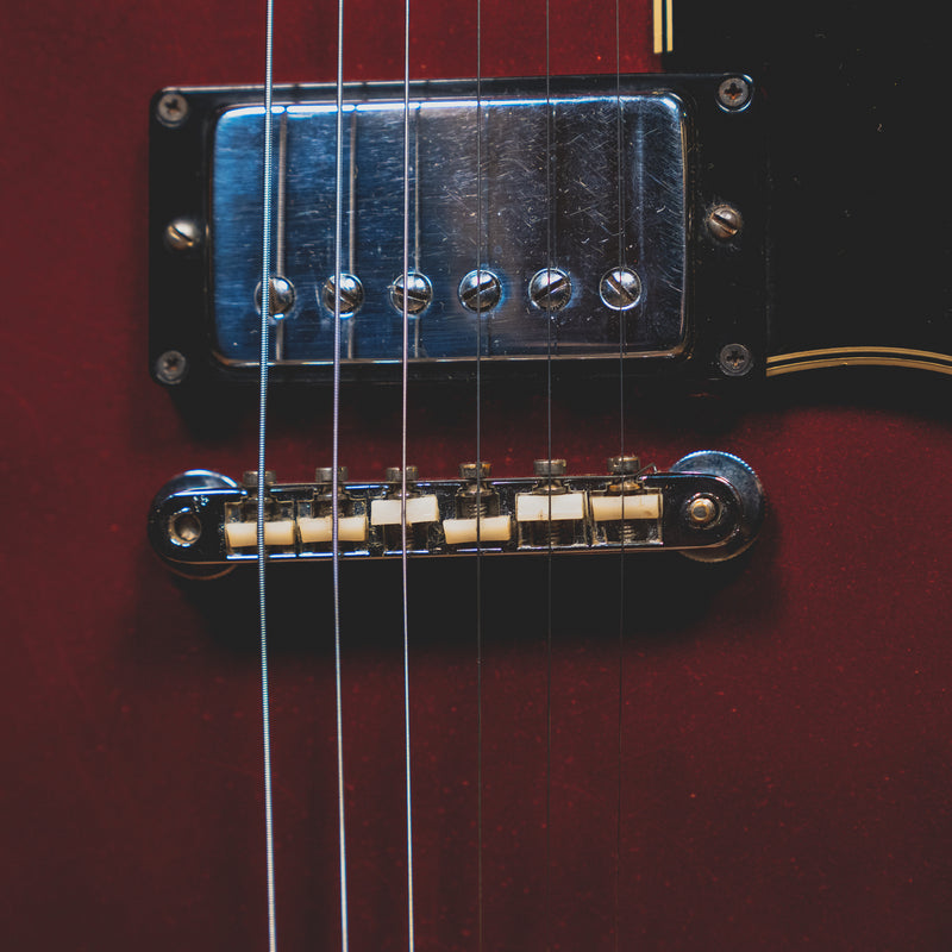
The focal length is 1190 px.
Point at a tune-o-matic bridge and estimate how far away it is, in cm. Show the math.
Pixel: (463, 513)
Opposite edges: (149, 523), (763, 503)
Apparent size = sqrt((763 - 149)^2 + (523 - 503)^2) = 614 px
True size ≈ 8.8 cm
Distance from the camera = focal length * true size / apparent size = 1190 * 8.8 / 614 = 17.1 cm
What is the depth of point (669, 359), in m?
0.174
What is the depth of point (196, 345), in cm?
17.6
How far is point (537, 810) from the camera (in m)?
0.179
